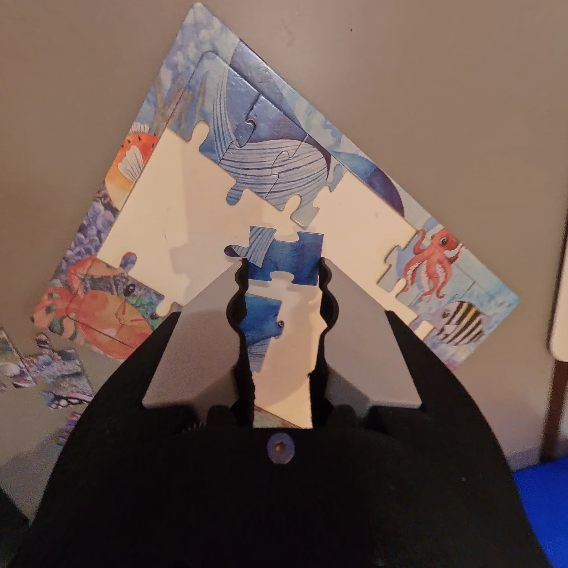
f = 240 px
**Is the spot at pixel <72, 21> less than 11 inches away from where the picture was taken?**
yes

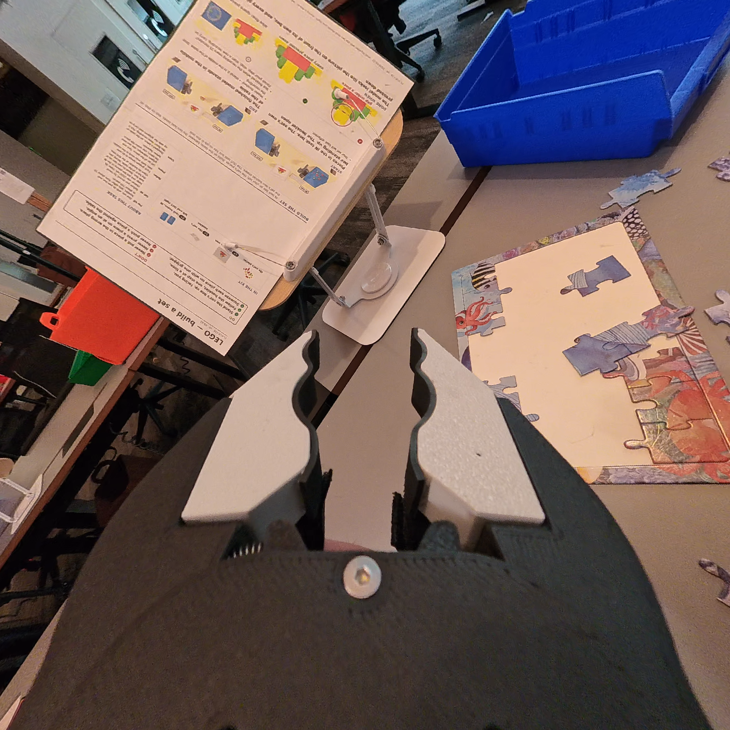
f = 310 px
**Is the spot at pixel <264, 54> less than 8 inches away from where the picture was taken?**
no

